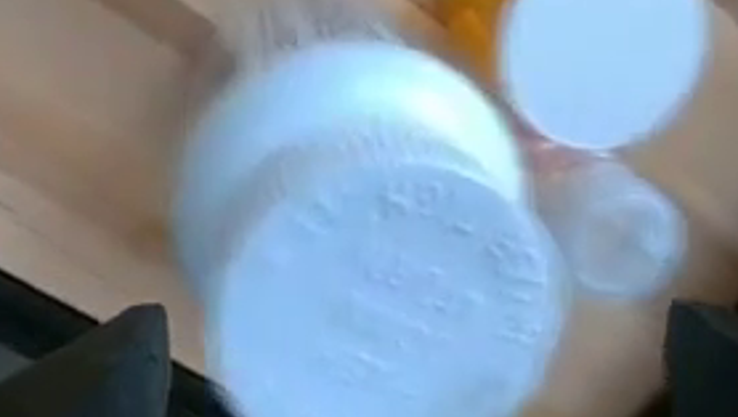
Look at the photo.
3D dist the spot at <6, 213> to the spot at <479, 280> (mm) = 167
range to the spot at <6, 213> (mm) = 240
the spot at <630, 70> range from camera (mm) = 183
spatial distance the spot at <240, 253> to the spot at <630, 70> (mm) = 106
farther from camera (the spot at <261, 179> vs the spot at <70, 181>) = spot at <70, 181>
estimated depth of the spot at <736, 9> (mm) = 248
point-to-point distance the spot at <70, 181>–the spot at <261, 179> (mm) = 134
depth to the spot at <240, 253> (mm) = 115
